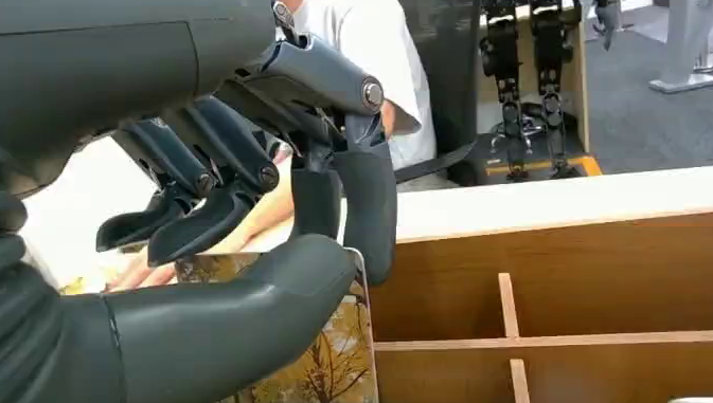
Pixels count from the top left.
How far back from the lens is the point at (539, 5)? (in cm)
176.6 centimeters
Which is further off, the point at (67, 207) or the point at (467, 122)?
the point at (467, 122)
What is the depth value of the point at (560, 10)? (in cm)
175.9 centimeters
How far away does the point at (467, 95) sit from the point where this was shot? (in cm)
78.6 centimeters
